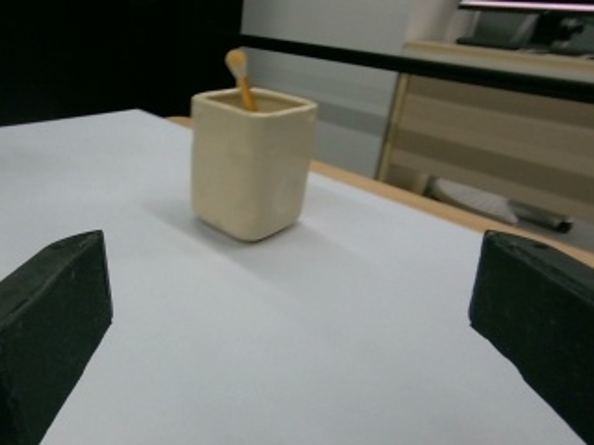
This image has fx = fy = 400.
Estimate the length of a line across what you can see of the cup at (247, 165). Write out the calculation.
Physical size ≈ 9.5 cm
Edges: (192, 165), (309, 165)
Size in the image = 309 − 192 = 117 px
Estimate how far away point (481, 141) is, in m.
1.290
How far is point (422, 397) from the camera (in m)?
0.206
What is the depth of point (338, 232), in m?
0.361
